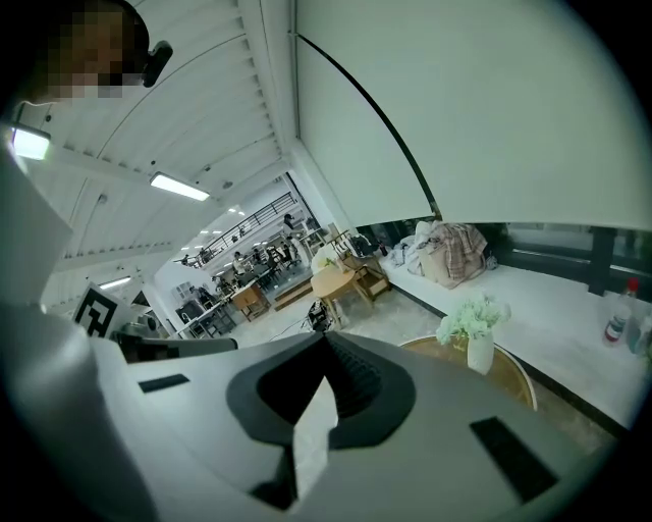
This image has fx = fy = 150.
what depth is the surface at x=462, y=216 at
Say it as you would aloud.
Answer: Sixty-five centimetres.
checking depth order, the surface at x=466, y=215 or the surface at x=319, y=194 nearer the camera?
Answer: The surface at x=466, y=215.
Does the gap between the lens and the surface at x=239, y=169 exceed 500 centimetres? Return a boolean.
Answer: False
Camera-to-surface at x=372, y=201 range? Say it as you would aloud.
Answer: One hundred forty-nine centimetres.
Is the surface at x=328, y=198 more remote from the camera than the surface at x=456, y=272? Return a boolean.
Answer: True
